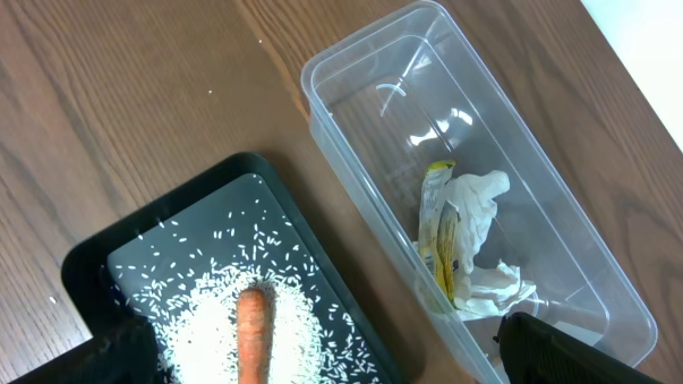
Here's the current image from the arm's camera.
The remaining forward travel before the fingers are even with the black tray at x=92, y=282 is 18.3 cm.
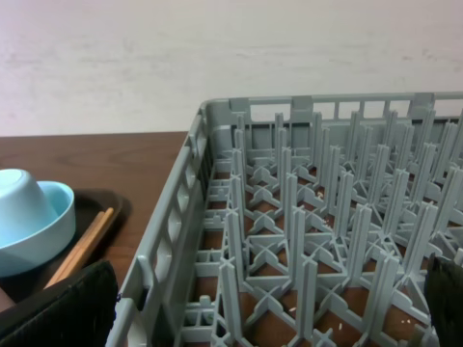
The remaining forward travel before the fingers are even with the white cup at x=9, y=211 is 17.0 cm.
